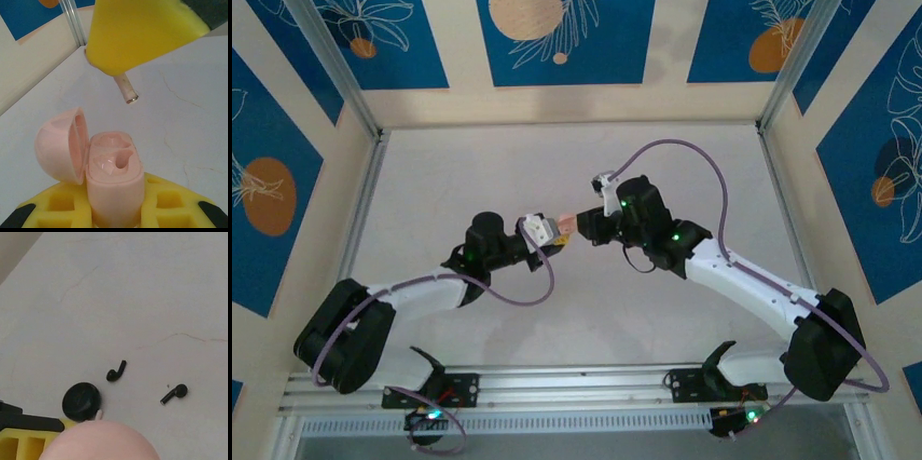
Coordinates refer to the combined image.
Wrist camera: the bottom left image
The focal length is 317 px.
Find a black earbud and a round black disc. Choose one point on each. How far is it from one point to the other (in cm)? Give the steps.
Black earbud: pixel (114, 374), depth ≈ 38.3 cm
Round black disc: pixel (81, 400), depth ≈ 36.9 cm
Difference across the image ≈ 4.8 cm
Depth difference = 38.3 − 36.9 = 1.4 cm
Distance = √(difference across the image² + depth difference²) = √(4.8² + 1.4²) = 5.0 cm
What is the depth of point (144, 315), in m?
0.418
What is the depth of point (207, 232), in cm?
44.1
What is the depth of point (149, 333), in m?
0.401
